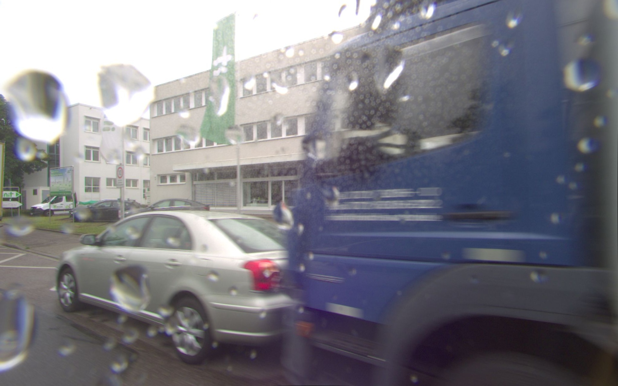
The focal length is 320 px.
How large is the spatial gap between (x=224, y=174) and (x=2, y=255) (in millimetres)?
24116

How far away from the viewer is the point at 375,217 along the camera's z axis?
5.64 ft

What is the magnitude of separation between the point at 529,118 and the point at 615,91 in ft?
1.29

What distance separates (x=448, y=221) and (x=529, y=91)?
2.17 ft

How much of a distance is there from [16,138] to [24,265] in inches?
1478

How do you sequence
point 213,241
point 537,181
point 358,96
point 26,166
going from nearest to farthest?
point 537,181, point 358,96, point 213,241, point 26,166

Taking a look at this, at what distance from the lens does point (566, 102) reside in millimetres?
1332

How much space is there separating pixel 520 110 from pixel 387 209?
0.74m

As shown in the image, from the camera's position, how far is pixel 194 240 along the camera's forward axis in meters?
3.31

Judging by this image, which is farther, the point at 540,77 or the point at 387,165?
the point at 387,165

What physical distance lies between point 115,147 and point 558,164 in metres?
16.0

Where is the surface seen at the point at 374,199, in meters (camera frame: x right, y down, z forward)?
(0.37, 0.00, 1.79)

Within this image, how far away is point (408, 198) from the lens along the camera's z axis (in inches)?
67.0

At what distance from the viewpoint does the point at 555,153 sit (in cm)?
135

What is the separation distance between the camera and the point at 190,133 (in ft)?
98.1

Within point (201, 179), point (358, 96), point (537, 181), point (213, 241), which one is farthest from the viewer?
point (201, 179)

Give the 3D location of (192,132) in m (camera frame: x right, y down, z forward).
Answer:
(-10.85, -5.96, 29.37)

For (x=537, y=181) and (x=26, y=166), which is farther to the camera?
(x=26, y=166)

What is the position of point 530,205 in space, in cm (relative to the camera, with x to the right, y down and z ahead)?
(93, 3, 133)

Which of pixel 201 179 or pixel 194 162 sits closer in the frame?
pixel 194 162

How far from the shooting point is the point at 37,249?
1047 cm

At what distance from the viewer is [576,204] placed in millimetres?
1298

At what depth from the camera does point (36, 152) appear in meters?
37.1
